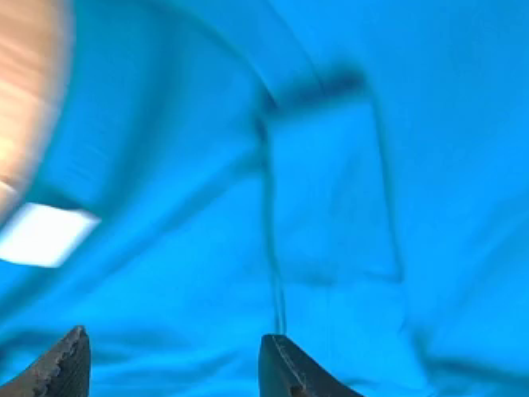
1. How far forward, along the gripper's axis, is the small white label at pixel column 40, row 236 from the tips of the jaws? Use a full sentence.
Along where the gripper points, the separation between its tips and the small white label at pixel column 40, row 236 is 5.2 centimeters.
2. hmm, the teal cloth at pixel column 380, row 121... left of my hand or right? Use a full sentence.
Measured against the claw, the teal cloth at pixel column 380, row 121 lies right.
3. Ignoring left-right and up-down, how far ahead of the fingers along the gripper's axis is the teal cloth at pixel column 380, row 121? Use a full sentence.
Counting only the direction the gripper points, the teal cloth at pixel column 380, row 121 is ahead of the jaw tips by 8.7 centimeters.
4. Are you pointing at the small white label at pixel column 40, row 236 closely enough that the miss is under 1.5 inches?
No
